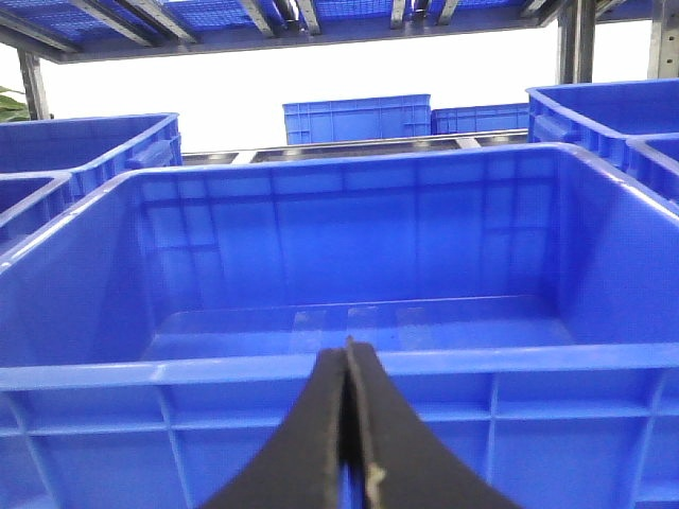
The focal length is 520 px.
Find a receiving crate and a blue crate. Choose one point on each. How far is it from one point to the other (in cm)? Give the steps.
Receiving crate: at (46, 138), depth: about 83.2 cm
Blue crate: at (401, 116), depth: about 151.1 cm
Offset in the image plane: about 67.7 cm
Depth offset = 151.1 - 83.2 = 67.9 cm
Total distance = sqrt(offset in the image plane^2 + depth offset^2) = sqrt(67.7^2 + 67.9^2) = 95.9 cm
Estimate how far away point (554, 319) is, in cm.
50.3
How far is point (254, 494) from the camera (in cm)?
6.4
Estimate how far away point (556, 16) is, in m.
1.886
